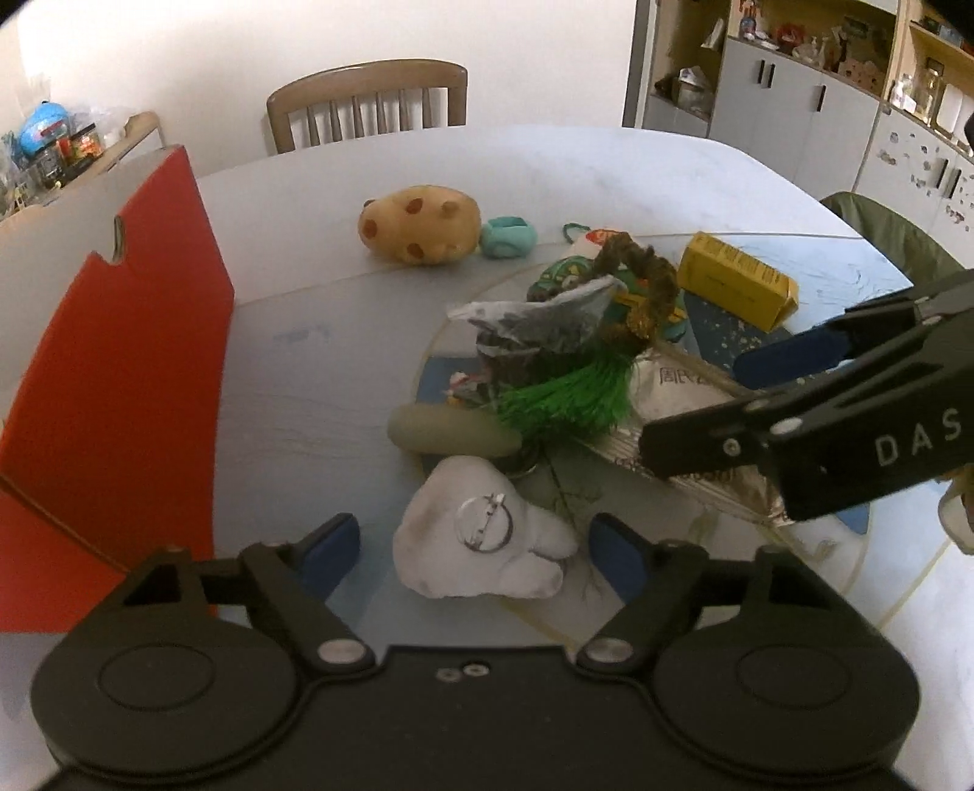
Operator: Counting pixel rows from the top of the image, which of the tan spotted plush near 427,223 or the white tooth-shaped plush near 434,564 has the higher row index?
[1] the white tooth-shaped plush
[2] the tan spotted plush
Robot: 1
Operator: Of the statements the tan spotted plush near 427,223 is nearer or the white tooth-shaped plush near 434,564 is nearer, regarding closeness to the lens, which one holds?
[1] the tan spotted plush is nearer
[2] the white tooth-shaped plush is nearer
Robot: 2
Operator: Pulled directly away from the camera, would the white tooth-shaped plush near 434,564 lead the way ahead of the tan spotted plush near 427,223?
[1] yes
[2] no
Robot: 2
Operator: If the image is read out row by row starting from the top, is the white tooth-shaped plush near 434,564 reached after the tan spotted plush near 427,223?
[1] yes
[2] no
Robot: 1
